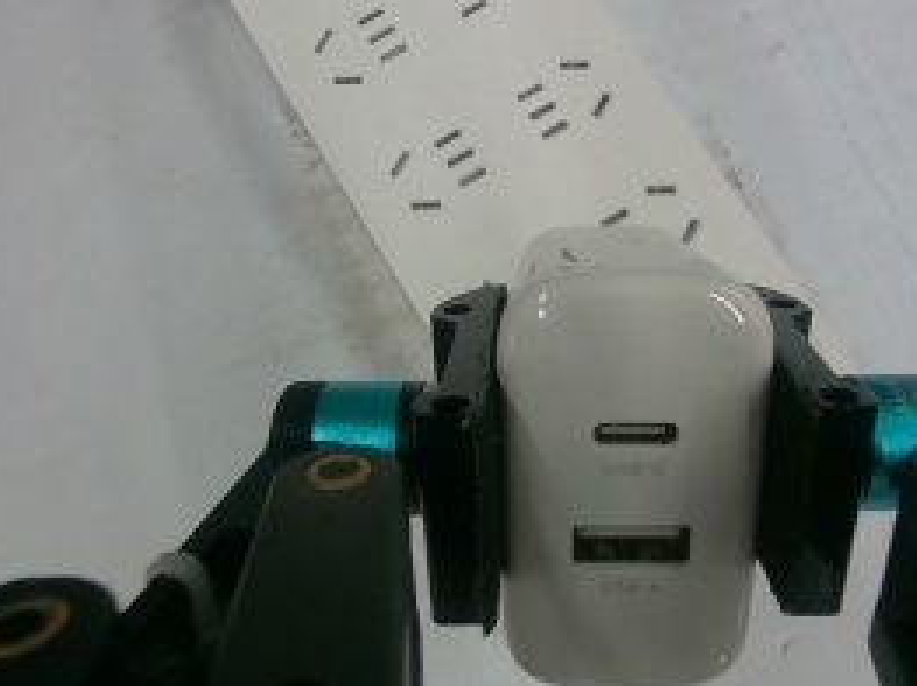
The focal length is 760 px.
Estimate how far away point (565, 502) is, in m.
0.095
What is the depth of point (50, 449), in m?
0.216
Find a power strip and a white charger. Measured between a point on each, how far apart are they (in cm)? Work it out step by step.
Power strip: pixel (495, 120), depth ≈ 20.1 cm
White charger: pixel (638, 337), depth ≈ 8.9 cm
Difference across the image ≈ 7.0 cm
Depth difference = 20.1 - 8.9 = 11.2 cm
Straight-line distance = sqrt(difference across the image^2 + depth difference^2) = sqrt(7.0^2 + 11.2^2) = 13.2 cm
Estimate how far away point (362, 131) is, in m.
0.201
